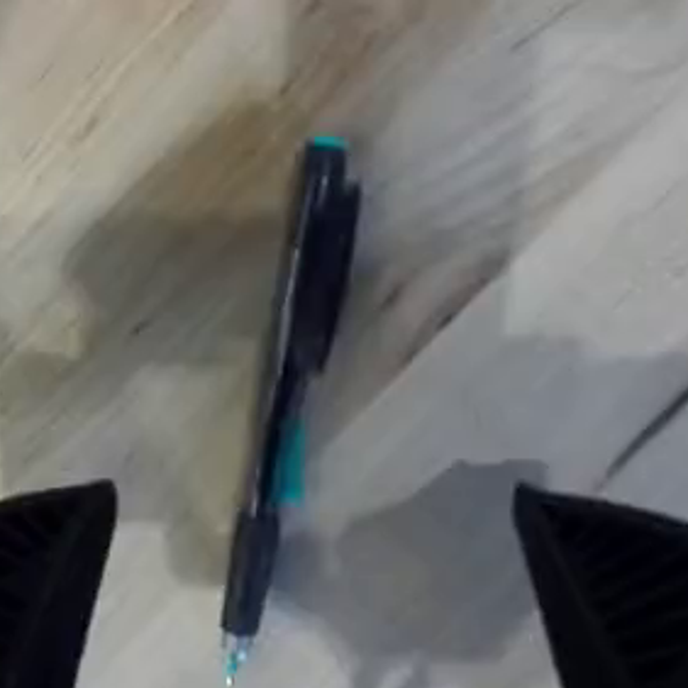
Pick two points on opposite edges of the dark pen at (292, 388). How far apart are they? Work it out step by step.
True size: about 14.1 cm
Edge pixels: (243, 662), (338, 139)
Size in the image = sqrt((338 - 243)^2 + (662 - 139)^2) = 532 px
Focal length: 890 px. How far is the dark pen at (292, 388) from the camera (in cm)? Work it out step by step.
Distance from the camera = focal length * true size / size in the image = 890 * 14.1 / 532 = 23.6 cm
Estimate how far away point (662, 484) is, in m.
0.23
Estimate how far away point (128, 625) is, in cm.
24.9
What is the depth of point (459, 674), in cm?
25.0
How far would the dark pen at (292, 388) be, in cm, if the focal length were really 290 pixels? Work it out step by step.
Distance from the camera = focal length * true size / size in the image = 290 * 14.1 / 532 = 7.7 cm
